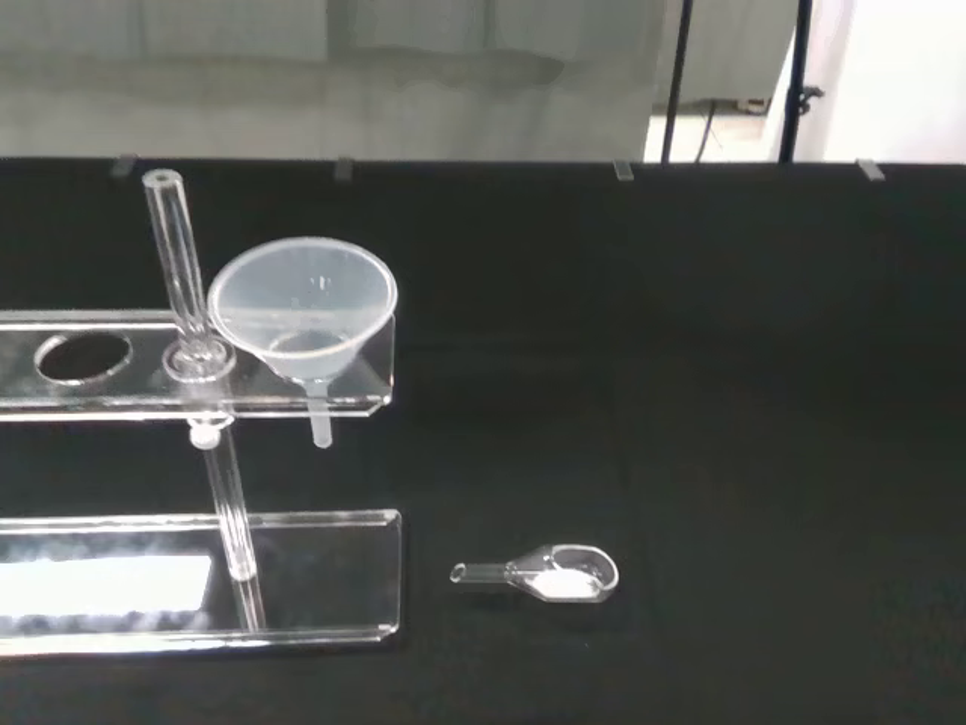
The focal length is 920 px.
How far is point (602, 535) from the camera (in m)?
0.63
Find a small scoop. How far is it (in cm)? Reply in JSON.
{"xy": [550, 576], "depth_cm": 59.1}
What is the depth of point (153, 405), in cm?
45.1
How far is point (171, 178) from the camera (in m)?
0.42
